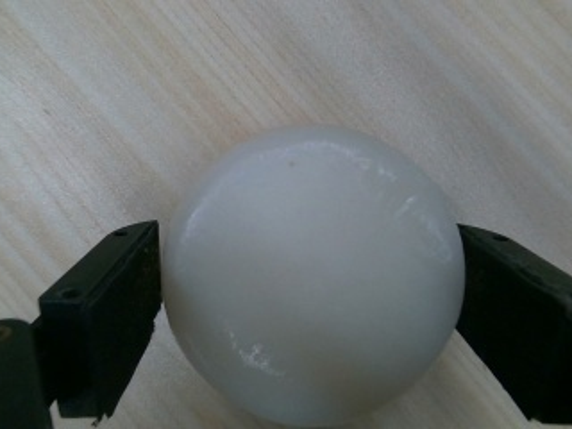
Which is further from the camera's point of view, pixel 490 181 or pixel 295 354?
pixel 490 181

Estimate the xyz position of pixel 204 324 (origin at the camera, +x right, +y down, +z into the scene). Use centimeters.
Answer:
(-1.5, 2.0, 7.1)

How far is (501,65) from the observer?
0.112m

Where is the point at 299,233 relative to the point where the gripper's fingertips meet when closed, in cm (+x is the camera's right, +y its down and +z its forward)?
(0.0, -0.5, -4.2)

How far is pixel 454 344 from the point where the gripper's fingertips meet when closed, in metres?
0.057

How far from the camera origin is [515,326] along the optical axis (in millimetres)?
75

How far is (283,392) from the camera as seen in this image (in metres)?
0.072

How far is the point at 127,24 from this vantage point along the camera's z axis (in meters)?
0.105

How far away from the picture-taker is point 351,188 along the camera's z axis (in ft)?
0.240

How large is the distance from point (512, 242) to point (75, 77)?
0.386 feet

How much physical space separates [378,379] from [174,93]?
3.45 inches

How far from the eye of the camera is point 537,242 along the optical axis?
11.7cm

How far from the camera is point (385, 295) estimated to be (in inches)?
2.88

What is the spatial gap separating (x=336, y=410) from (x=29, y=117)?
109 millimetres

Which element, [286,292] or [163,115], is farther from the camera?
[163,115]

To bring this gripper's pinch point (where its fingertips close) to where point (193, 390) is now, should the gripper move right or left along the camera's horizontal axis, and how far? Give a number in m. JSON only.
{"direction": "left", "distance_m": 0.030}

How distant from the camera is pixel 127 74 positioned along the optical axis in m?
0.106

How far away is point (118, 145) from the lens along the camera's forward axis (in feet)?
0.351

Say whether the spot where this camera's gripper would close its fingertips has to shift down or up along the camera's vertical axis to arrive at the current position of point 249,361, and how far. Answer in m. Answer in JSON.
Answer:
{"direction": "down", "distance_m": 0.019}

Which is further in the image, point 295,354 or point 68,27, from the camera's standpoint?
point 68,27

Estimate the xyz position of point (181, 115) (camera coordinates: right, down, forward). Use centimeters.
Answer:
(-2.9, -2.8, 10.7)

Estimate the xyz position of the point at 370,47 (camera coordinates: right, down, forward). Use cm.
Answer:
(2.3, -4.6, 10.9)

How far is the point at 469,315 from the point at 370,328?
0.029 metres

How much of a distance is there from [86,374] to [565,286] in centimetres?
8.2
